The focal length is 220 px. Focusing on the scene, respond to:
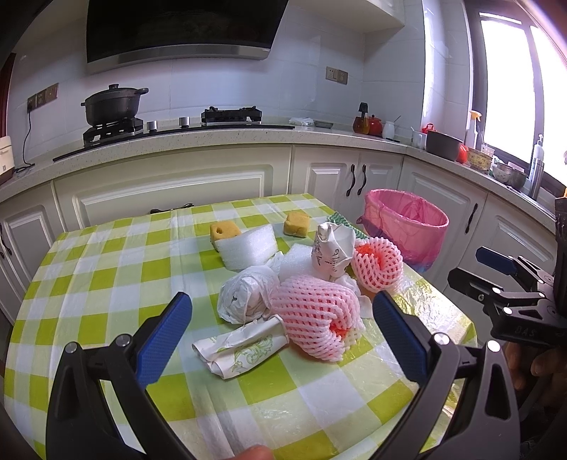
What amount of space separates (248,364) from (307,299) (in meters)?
0.095

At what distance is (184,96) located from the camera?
2.757 feet

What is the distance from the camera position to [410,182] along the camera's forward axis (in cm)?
87.5

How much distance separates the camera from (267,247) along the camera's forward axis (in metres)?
0.360

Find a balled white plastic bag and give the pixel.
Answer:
(246, 295)

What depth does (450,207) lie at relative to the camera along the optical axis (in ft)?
2.307

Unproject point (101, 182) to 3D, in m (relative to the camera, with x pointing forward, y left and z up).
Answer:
(0.420, 0.479, 0.135)

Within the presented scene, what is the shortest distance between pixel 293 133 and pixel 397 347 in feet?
1.978

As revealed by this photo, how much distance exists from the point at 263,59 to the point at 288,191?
822mm

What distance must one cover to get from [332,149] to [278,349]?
0.653 metres

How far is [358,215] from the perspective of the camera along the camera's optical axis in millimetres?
921

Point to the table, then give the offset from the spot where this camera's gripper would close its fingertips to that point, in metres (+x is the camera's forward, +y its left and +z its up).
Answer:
[106,268], offset (0.181, 0.335, -0.033)

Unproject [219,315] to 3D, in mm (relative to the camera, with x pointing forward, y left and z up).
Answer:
(247, 77, -101)

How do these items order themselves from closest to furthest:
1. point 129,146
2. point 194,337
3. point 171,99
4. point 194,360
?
point 194,360
point 194,337
point 129,146
point 171,99

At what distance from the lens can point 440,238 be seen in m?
0.422

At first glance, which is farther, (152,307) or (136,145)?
(136,145)

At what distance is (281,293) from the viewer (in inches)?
9.43

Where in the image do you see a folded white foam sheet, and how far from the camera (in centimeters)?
(247,247), 33.5 centimeters

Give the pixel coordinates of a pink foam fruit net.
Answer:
(314, 316)

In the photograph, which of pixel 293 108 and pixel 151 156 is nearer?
pixel 151 156

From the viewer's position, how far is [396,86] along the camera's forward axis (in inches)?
37.87

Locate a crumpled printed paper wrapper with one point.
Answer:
(241, 348)
